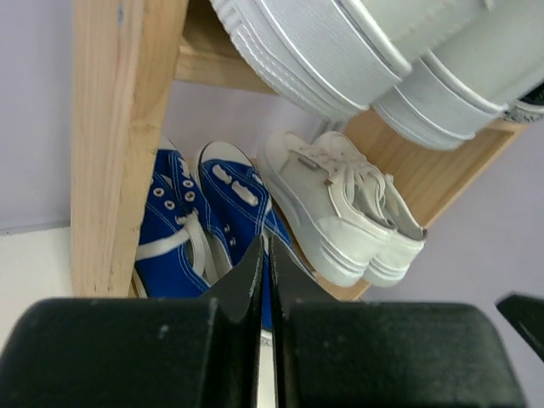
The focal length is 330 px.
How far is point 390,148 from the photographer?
1.562ft

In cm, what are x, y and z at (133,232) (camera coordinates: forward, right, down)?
(19.2, -8.1, 1.5)

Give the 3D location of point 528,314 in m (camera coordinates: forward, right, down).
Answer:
(0.176, 0.136, 0.058)

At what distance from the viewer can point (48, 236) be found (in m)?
0.519

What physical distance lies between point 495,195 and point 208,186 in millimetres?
448

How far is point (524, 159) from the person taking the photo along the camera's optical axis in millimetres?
483

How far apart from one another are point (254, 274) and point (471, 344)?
0.074 metres

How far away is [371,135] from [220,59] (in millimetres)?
401

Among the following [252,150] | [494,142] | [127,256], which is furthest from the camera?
[252,150]

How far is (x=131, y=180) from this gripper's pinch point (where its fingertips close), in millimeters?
75

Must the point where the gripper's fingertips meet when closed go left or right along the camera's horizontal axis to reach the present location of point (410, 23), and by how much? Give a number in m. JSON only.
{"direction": "right", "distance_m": 0.046}

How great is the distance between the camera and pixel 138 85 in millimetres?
133

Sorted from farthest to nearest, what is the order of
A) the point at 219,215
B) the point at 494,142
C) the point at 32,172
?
the point at 32,172 > the point at 494,142 > the point at 219,215

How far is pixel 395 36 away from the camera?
0.343 feet

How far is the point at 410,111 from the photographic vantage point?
17.1cm

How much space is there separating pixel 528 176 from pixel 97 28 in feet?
1.838

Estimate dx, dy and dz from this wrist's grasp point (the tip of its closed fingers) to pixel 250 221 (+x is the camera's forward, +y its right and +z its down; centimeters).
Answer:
(14.2, -1.6, -0.5)

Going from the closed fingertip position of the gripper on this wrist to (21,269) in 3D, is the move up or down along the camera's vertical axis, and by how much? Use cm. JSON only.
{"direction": "down", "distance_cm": 7.2}

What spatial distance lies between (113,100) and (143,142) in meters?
0.034

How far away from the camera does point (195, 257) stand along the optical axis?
0.858 feet

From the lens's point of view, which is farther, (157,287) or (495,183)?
(495,183)

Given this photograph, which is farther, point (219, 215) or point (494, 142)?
point (494, 142)

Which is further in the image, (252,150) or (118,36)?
(252,150)

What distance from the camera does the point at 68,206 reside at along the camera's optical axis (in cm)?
53.4

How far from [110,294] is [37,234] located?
384mm

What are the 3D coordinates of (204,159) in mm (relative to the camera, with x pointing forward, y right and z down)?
(390, -80, -54)

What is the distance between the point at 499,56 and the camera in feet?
0.477
